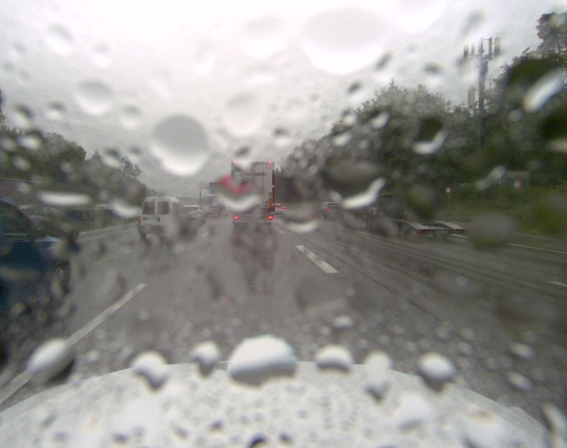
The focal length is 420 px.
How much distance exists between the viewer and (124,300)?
6.57 metres

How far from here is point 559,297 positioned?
7.13m

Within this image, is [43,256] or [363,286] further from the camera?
[363,286]

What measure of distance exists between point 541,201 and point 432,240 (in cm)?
1202

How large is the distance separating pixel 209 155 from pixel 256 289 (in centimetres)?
821

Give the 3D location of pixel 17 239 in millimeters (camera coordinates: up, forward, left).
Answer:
(-201, 5232, 3473)

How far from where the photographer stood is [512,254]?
41.2 ft

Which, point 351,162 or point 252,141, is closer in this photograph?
point 252,141

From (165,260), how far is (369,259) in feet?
33.8

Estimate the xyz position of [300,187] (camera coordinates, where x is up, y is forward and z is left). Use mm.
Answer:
(2202, 25181, -890)

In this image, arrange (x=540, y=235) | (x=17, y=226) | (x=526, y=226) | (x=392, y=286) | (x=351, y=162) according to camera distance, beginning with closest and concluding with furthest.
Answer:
(x=17, y=226)
(x=392, y=286)
(x=540, y=235)
(x=526, y=226)
(x=351, y=162)

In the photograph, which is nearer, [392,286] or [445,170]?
[392,286]

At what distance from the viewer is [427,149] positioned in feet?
156

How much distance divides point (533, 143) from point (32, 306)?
182ft

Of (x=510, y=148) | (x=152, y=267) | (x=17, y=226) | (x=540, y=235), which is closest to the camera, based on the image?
(x=17, y=226)

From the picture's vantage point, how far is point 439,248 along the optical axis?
16348 mm

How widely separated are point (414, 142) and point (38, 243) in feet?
148

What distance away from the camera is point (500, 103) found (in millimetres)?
70717

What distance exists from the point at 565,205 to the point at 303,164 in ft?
42.7

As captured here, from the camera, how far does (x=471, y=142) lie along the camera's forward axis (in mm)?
58299

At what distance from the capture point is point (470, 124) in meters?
65.6

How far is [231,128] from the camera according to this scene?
80.4ft

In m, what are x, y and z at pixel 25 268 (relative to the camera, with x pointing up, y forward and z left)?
(-0.58, 5.36, 3.44)
